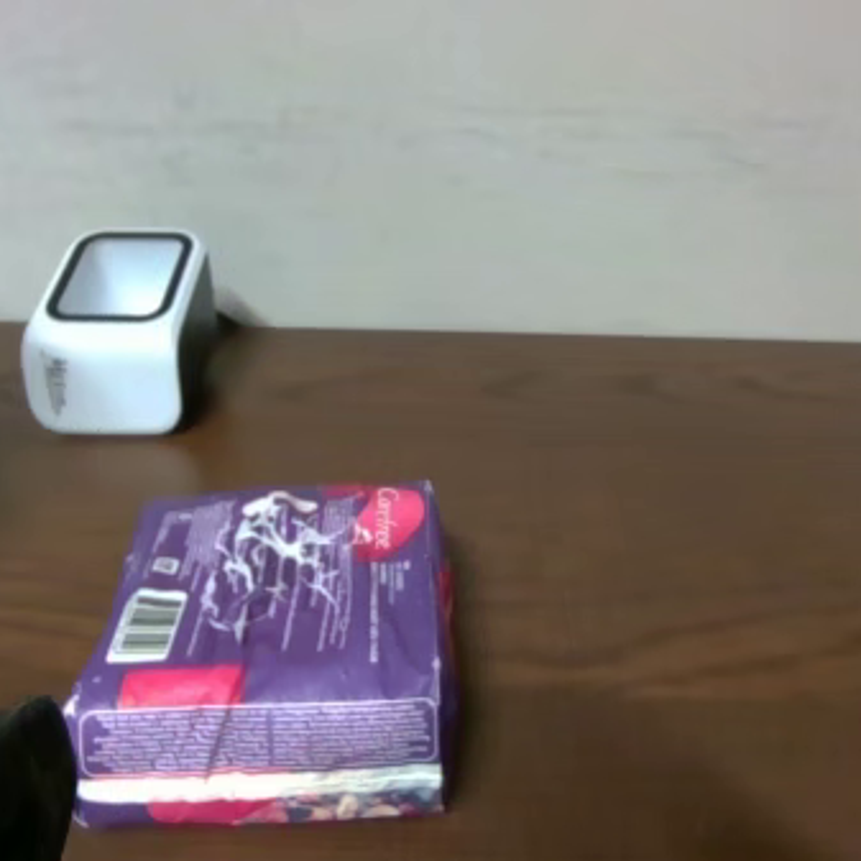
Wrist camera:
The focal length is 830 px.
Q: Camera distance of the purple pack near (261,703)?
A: 243mm from the camera.
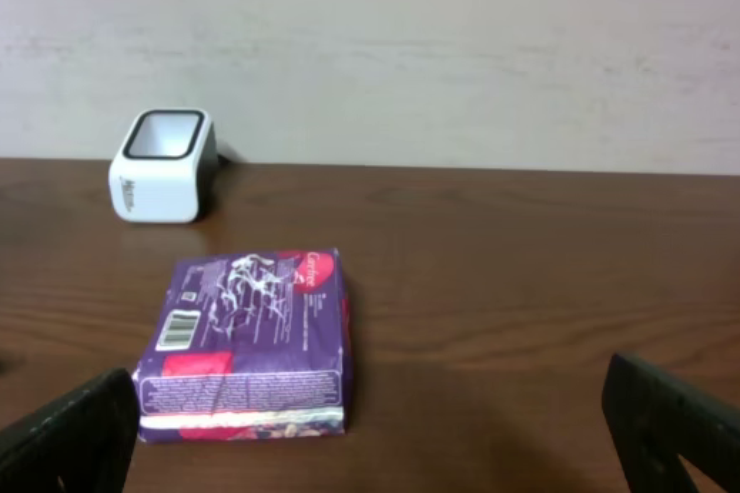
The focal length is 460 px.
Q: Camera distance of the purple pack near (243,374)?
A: 242mm from the camera.
